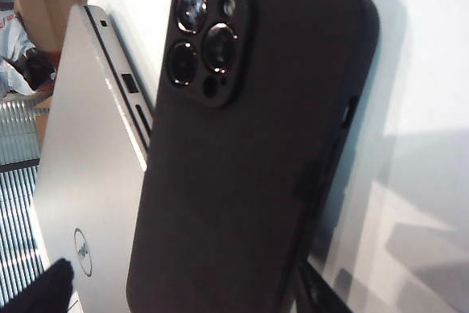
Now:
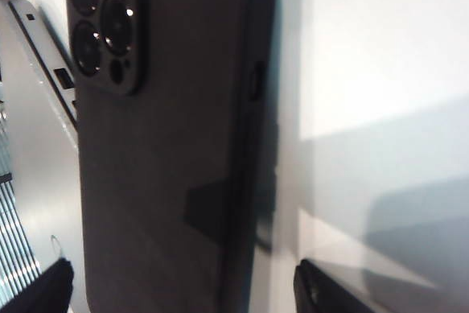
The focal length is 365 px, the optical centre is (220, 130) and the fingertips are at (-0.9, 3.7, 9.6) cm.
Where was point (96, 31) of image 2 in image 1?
[195, 50]
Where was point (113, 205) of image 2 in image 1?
[176, 202]
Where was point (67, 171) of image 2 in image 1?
[117, 167]
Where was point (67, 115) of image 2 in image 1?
[131, 117]
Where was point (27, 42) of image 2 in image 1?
[100, 46]
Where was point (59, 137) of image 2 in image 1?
[117, 135]
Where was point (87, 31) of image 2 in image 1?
[185, 49]
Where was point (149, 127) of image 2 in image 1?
[233, 138]
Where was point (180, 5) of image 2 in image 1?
[289, 41]
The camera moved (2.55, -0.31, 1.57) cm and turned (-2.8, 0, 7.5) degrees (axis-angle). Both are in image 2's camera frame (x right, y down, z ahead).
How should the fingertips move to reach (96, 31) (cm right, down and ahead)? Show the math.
In image 1: (195, 50)
Lens distortion: small
Corrected for the turn = (195, 50) rotated by (2.8, 0, -7.5) degrees = (183, 35)
Shift in x = 183 − 96 = 87 px
Pixels from centre = 183 − 220 = -37 px
Depth = (focal length × move right − pixels from centre × move ahead) / shift = (365 × 2.55 − (-37) × 1.57) / 87 = (930.75 − (-58.09)) / 87 = 988.84 / 87 = 11.4 cm
Right of the camera = (x − centre x) × depth / focal length = (96 − 220) × 11.4 / 365 = -3.9 cm
Down from the camera = (y − centre y) × depth / focal length = (31 − 130) × 11.4 / 365 = -3.1 cm
From the fingertips = (right, down, depth) − fingertips = (-3.9, -3.1, 11.4) − (-0.9, 3.7, 9.6) = (-3.0, -6.8, 1.8) cm
If I closed now, would that point be between the fingertips? no
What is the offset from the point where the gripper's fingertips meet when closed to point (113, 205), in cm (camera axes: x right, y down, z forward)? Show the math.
In image 1: (176, 202)
Lens distortion: small
Corrected for the turn = (176, 202) rotated by (2.8, 0, -7.5) degrees = (185, 189)
Shift in x = 185 − 113 = 72 px
Pixels from centre = 185 − 220 = -35 px
Depth = (focal length × move right − pixels from centre × move ahead) / shift = (365 × 2.55 − (-35) × 1.57) / 72 = (930.75 − (-54.95)) / 72 = 985.7 / 72 = 13.7 cm
Right of the camera = (x − centre x) × depth / focal length = (113 − 220) × 13.7 / 365 = -4.0 cm
Down from the camera = (y − centre y) × depth / focal length = (205 − 130) × 13.7 / 365 = 2.8 cm
From the fingertips = (right, down, depth) − fingertips = (-4.0, 2.8, 13.7) − (-0.9, 3.7, 9.6) = (-3.1, -0.9, 4.1) cm
If I closed now, would that point be between the fingertips? no
